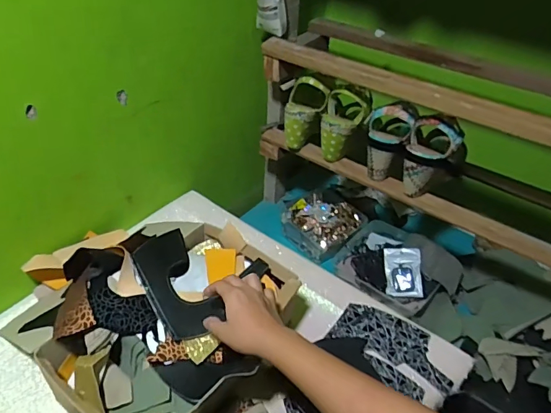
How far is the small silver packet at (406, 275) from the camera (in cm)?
88.8
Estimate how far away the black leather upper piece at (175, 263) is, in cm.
63.5
